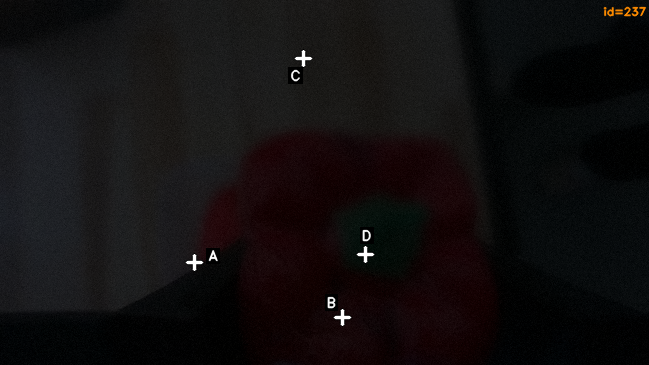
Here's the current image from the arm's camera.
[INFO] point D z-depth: 0.075 metres.
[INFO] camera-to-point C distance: 0.271 metres.
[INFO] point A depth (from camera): 0.257 metres.
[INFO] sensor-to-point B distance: 0.071 metres.
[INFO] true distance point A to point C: 0.186 metres.
